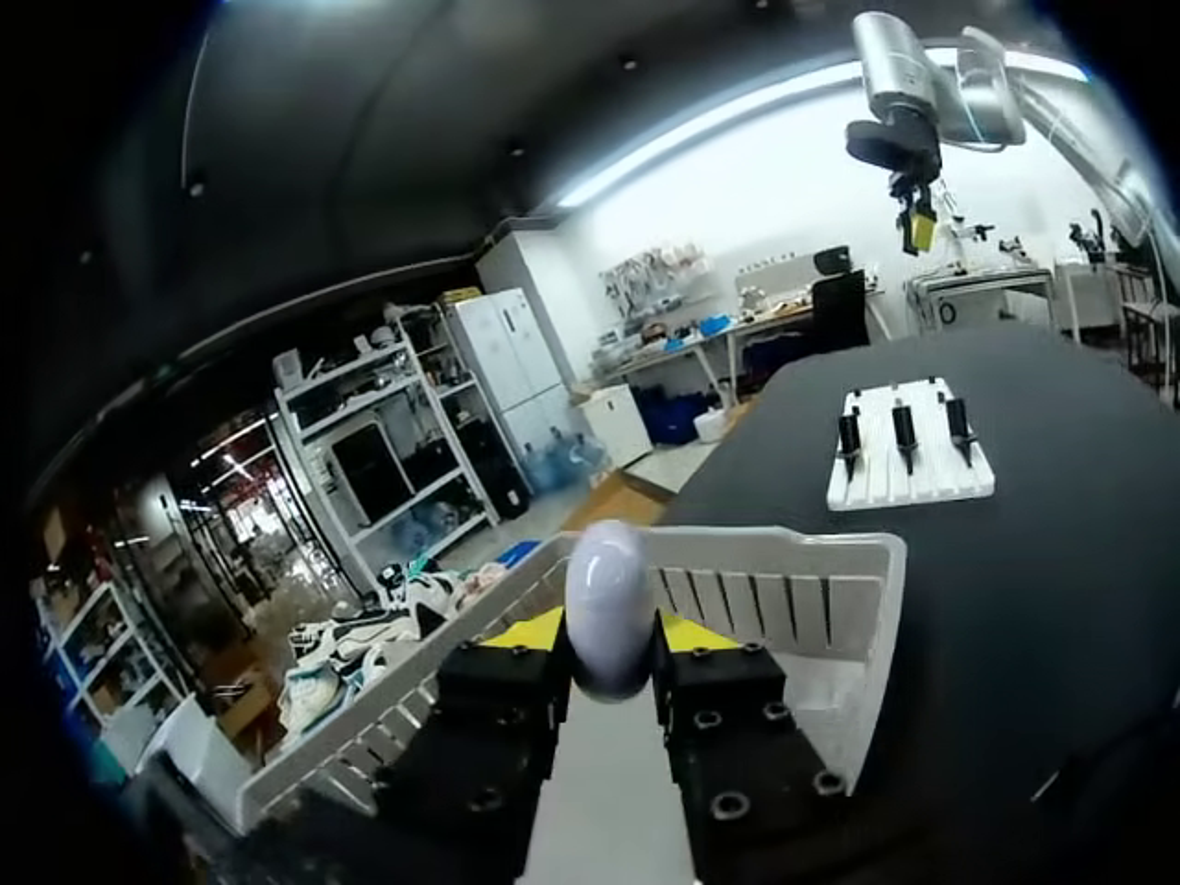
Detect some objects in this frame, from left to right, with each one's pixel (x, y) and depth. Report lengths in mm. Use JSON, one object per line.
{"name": "white cabinet", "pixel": [613, 415], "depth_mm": 3010}
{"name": "gray plastic basket", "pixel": [826, 609], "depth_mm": 167}
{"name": "black office chair", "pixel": [837, 303], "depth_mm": 1816}
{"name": "black screwdriver", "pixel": [849, 424], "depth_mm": 340}
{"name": "black screwdriver", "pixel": [902, 417], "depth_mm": 288}

